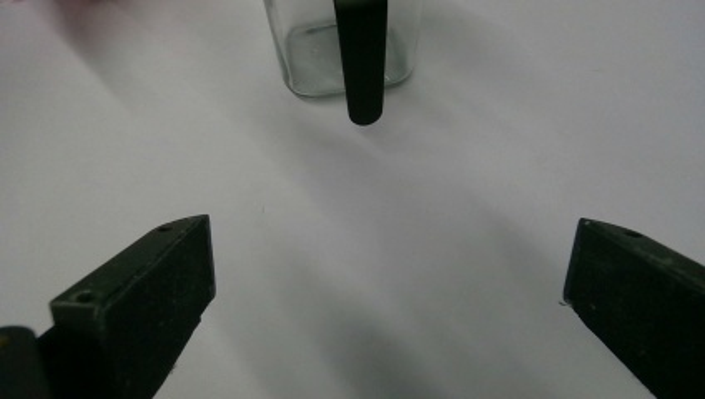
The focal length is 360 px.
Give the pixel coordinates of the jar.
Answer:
(311, 50)

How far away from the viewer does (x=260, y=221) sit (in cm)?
16.4

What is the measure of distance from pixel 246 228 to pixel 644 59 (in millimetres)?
239

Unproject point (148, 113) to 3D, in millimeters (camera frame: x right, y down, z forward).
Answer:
(-111, -47, 196)

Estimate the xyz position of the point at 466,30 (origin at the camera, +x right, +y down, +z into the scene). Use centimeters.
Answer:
(7.1, -10.4, 22.3)

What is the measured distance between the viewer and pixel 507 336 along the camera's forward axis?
136 mm

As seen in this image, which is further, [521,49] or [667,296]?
[521,49]

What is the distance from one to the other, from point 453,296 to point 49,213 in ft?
0.613

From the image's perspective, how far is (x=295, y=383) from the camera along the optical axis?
132 mm

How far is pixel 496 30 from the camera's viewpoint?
222mm

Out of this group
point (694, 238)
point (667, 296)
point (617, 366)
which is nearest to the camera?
point (667, 296)

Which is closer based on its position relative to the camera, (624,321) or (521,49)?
(624,321)

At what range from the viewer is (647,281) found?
0.070m

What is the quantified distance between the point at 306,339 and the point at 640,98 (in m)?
0.210

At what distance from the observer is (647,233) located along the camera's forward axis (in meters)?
0.155

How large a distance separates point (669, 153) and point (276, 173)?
0.191 meters

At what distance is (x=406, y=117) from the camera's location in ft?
0.625

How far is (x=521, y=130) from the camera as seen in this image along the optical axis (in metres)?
0.184
